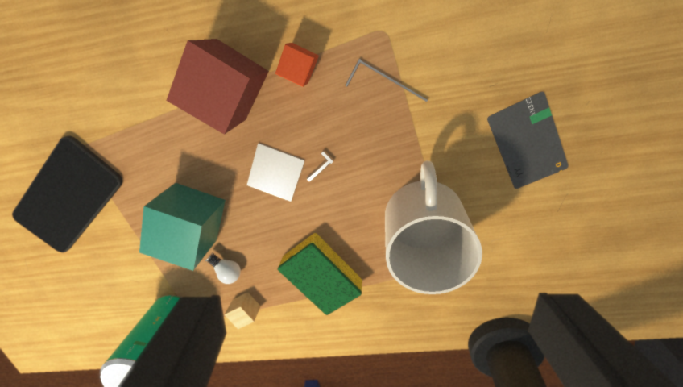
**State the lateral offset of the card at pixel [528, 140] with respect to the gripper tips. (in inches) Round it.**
7 inches right

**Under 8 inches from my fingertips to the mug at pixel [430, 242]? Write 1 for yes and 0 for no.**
0

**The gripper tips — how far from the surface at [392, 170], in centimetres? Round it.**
30 centimetres

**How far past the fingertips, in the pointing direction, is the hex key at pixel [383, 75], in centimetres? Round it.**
28 centimetres

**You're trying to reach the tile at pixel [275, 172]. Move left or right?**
Left

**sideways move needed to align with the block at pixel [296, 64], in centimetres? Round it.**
5 centimetres left

